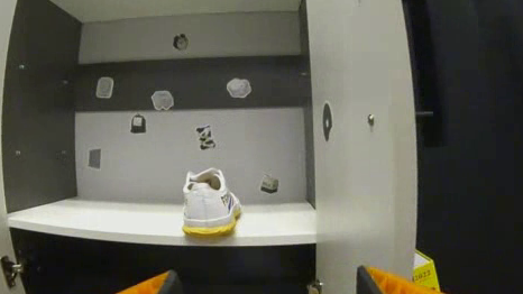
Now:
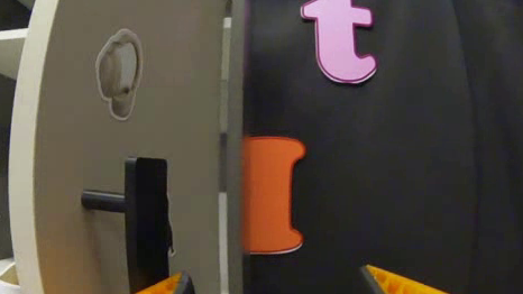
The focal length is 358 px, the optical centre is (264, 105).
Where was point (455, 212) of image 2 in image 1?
[478, 136]
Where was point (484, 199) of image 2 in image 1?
[501, 125]
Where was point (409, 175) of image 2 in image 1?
[437, 102]
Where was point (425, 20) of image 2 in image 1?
out of view
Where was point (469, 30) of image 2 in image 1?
out of view
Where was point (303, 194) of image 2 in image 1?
hidden
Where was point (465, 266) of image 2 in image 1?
[491, 186]
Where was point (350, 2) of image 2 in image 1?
out of view
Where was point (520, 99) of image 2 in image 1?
out of view
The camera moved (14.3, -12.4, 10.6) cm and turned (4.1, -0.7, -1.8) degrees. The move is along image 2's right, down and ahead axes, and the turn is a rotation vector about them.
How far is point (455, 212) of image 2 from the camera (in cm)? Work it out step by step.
Same point in image 1: (478, 136)
Lens distortion: too large to triangulate
Estimated depth ≈ 78.8 cm
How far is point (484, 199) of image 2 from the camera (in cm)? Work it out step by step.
Same point in image 1: (501, 125)
Lens distortion: too large to triangulate
Estimated depth ≈ 79.0 cm
